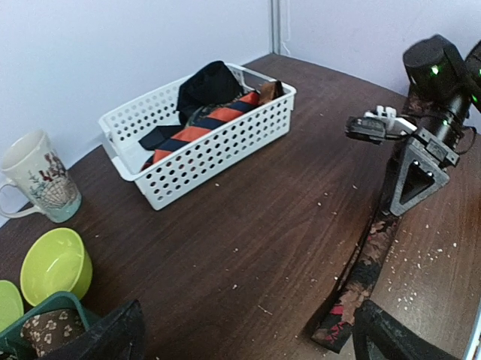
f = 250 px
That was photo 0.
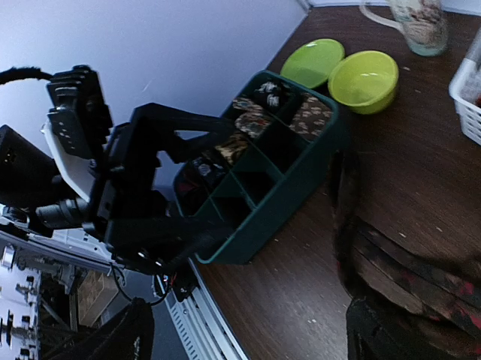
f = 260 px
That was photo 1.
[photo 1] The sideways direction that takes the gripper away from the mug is left.
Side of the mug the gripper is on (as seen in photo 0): right
